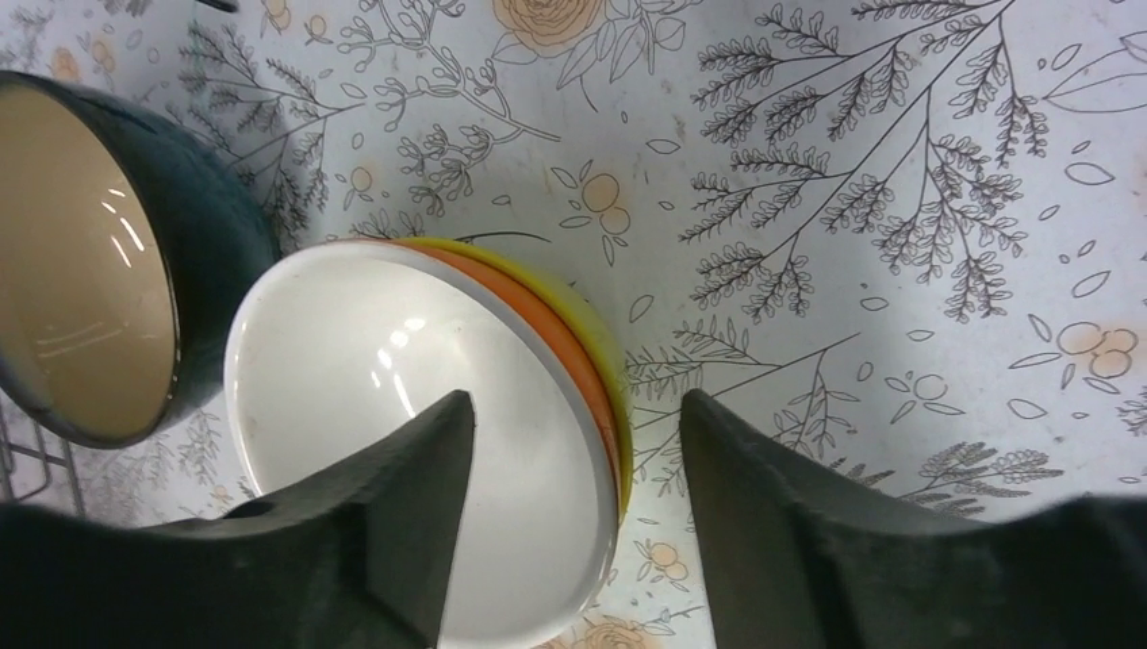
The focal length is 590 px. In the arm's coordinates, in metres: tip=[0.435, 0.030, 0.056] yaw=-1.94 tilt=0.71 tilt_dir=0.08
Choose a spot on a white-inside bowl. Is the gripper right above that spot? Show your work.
White-inside bowl: pixel (368, 331)
Spot straight below the gripper: (632, 350)
Gap right in the image: about -0.072 m
Gap up in the image: about 0.011 m
Image right, in the arm's axes = (cos(yaw), sin(yaw)) = (cos(-1.94), sin(-1.94)) = (-0.361, -0.933)
Image up, in the arm's axes = (-sin(yaw), cos(yaw)) = (0.933, -0.361)
Move = gap right * image right + gap up * image up = -0.072 * (-0.361, -0.933) + 0.011 * (0.933, -0.361) = (0.036, 0.063) m
Target = tip + move = (0.435, 0.030) + (0.036, 0.063) = (0.471, 0.093) m
Distance to move = sqrt(0.036^2 + 0.063^2) = 0.073 m
Lined up (within 0.02 m)? 0.073 >= 0.02, so no
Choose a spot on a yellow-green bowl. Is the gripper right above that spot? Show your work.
Yellow-green bowl: pixel (571, 317)
Spot straight below the gripper: (632, 350)
Gap right in the image: about 0.002 m
Gap up in the image: about 0.023 m
Image right, in the arm's axes = (cos(yaw), sin(yaw)) = (cos(-1.94), sin(-1.94)) = (-0.361, -0.933)
Image up, in the arm's axes = (-sin(yaw), cos(yaw)) = (0.933, -0.361)
Move = gap right * image right + gap up * image up = 0.002 * (-0.361, -0.933) + 0.023 * (0.933, -0.361) = (0.021, -0.010) m
Target = tip + move = (0.435, 0.030) + (0.021, -0.010) = (0.456, 0.020) m
Distance to move = sqrt(0.021^2 + (-0.010)^2) = 0.023 m
Lined up (within 0.02 m)? 0.023 >= 0.02, so no
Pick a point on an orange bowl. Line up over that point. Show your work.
Orange bowl: pixel (520, 298)
Spot straight below the gripper: (632, 350)
Gap right in the image: about -0.005 m
Gap up in the image: about 0.030 m
Image right, in the arm's axes = (cos(yaw), sin(yaw)) = (cos(-1.94), sin(-1.94)) = (-0.361, -0.933)
Image up, in the arm's axes = (-sin(yaw), cos(yaw)) = (0.933, -0.361)
Move = gap right * image right + gap up * image up = -0.005 * (-0.361, -0.933) + 0.030 * (0.933, -0.361) = (0.030, -0.006) m
Target = tip + move = (0.435, 0.030) + (0.030, -0.006) = (0.465, 0.024) m
Distance to move = sqrt(0.030^2 + (-0.006)^2) = 0.031 m
Lined up before the move (within 0.02 m)? 0.031 >= 0.02, so no
